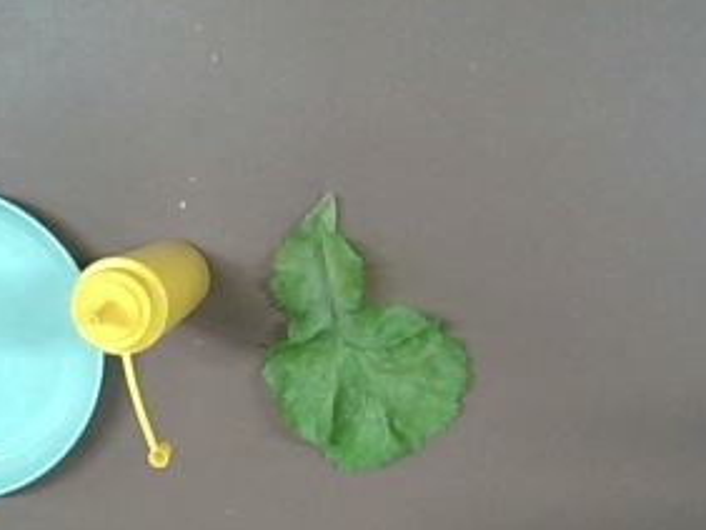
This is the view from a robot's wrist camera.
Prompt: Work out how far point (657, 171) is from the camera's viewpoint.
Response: 594 millimeters.

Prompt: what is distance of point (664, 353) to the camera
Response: 606 millimeters.

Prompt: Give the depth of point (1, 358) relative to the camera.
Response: 605 millimeters.

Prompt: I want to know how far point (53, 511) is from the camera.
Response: 624 millimeters.

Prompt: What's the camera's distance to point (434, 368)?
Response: 601 millimeters.

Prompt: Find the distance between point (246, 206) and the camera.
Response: 600 millimeters.

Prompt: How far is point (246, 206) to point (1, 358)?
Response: 182 millimeters.

